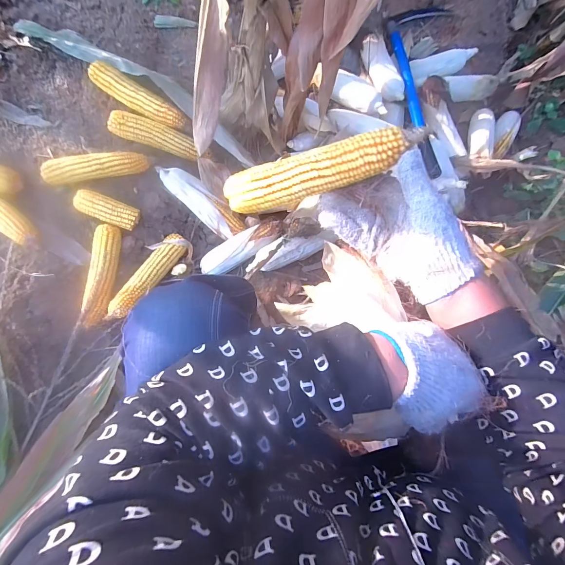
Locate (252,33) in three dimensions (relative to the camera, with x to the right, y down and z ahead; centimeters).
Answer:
(-4.9, -40.4, 51.2)

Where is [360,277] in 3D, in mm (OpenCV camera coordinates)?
(101, -7, 408)

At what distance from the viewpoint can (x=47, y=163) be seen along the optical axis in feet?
2.192

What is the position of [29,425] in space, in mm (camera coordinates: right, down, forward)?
(-540, 307, 674)

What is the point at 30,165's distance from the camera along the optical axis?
716 mm

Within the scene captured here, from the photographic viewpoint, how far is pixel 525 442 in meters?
0.287

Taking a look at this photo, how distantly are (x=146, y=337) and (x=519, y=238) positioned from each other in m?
0.823

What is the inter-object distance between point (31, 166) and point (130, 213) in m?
0.255

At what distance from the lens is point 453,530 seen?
24.0 centimetres

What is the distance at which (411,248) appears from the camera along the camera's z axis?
1.121 ft

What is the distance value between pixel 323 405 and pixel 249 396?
57 mm

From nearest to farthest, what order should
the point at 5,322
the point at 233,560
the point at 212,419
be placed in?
the point at 233,560
the point at 212,419
the point at 5,322

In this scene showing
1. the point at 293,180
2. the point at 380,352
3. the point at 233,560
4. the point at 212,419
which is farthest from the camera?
the point at 293,180

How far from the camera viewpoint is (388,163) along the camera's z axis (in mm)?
349

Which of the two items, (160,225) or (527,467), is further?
(160,225)

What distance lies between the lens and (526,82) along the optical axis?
34.21 inches

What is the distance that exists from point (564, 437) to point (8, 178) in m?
1.020

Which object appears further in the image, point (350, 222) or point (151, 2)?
point (151, 2)

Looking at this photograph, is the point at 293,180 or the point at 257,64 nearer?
the point at 293,180

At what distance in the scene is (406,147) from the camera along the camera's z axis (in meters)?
0.340

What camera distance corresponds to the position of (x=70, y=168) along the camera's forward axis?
2.208ft

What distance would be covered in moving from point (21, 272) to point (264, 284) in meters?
0.526

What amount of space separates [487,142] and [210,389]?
0.862 metres
